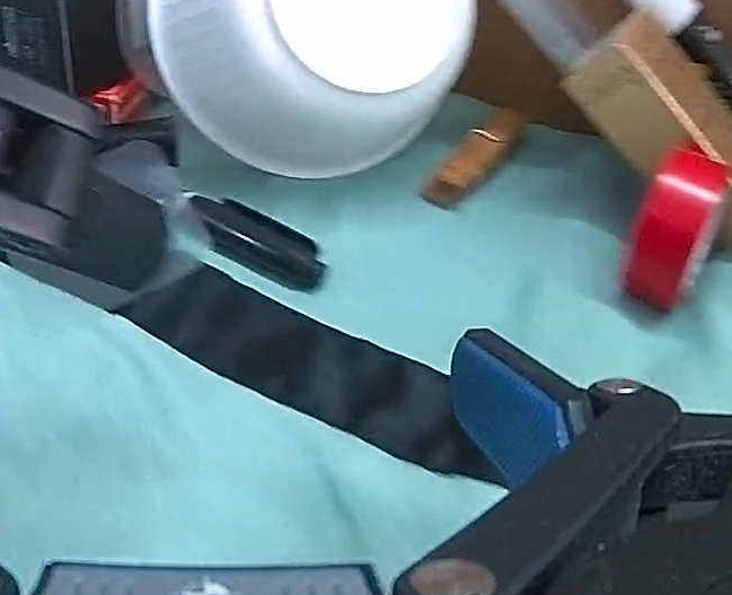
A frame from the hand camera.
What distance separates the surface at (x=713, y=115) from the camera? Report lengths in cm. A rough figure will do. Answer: About 27cm.
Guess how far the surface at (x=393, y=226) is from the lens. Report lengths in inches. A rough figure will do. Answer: About 12in.
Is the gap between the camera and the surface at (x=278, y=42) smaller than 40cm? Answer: Yes.
